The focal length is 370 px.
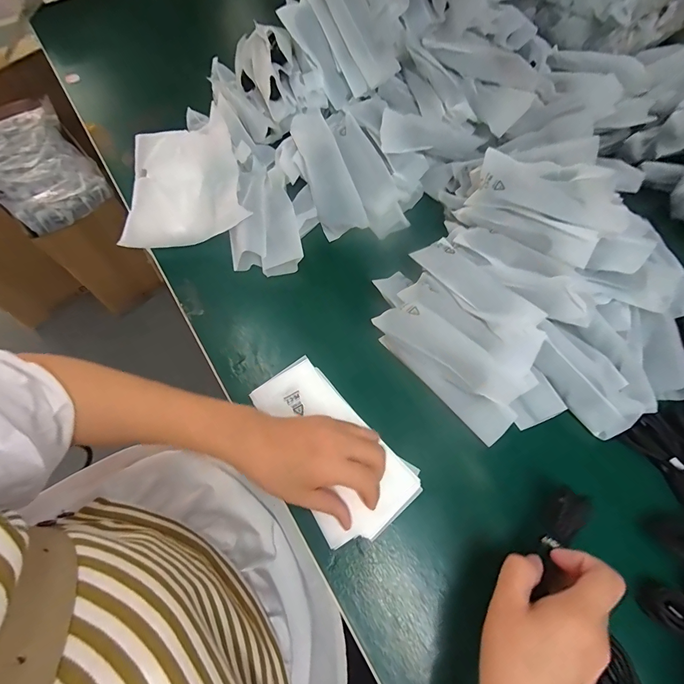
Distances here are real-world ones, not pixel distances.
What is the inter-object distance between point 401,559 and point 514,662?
111mm

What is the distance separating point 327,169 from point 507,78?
10.52 inches

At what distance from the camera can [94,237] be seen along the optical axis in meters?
1.173

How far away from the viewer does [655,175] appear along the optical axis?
19.47 inches

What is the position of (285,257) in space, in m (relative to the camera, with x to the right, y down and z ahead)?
(-0.069, -0.101, 0.443)

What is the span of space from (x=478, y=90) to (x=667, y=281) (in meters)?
0.319

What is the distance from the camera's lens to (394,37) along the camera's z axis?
49.4cm

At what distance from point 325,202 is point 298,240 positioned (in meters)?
0.081

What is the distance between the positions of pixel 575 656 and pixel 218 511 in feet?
1.056

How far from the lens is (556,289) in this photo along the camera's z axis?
37.4 centimetres

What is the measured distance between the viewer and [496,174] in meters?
0.405

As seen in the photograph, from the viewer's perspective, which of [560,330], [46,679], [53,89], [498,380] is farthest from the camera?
[53,89]

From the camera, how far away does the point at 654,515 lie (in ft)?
1.129

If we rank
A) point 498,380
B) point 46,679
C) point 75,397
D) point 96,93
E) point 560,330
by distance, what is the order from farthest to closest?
point 96,93, point 560,330, point 498,380, point 75,397, point 46,679

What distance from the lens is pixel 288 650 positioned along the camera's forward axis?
1.102ft

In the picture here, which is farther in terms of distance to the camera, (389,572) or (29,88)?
(29,88)

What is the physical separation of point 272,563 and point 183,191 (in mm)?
466

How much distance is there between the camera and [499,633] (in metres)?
0.252

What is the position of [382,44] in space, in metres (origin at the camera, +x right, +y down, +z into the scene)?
(0.053, -0.385, 0.477)

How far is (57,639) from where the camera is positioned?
0.174m

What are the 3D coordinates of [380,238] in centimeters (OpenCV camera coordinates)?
(5.1, -13.6, 48.8)

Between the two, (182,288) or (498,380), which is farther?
(182,288)

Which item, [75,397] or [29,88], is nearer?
[75,397]
